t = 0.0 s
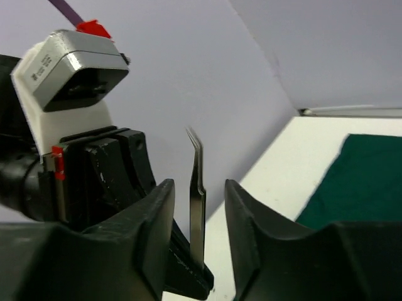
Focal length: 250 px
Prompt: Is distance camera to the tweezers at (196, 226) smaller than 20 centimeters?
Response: Yes

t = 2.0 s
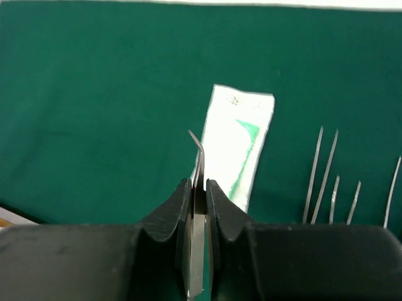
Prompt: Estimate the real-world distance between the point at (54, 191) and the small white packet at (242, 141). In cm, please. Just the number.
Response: 23

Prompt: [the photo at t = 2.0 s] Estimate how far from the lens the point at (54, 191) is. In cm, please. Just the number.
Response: 29

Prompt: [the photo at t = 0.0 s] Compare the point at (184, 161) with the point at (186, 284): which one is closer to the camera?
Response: point at (186, 284)

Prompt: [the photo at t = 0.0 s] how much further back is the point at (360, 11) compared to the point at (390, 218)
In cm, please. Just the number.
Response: 7

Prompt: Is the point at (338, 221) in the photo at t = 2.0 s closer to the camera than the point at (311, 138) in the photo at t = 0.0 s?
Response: Yes

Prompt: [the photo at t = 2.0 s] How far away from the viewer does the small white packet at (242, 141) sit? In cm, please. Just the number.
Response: 23

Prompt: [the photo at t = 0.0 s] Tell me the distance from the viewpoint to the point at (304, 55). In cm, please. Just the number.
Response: 58

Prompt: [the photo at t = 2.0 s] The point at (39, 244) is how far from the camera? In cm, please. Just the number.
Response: 3

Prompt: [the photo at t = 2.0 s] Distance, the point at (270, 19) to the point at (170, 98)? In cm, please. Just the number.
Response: 12

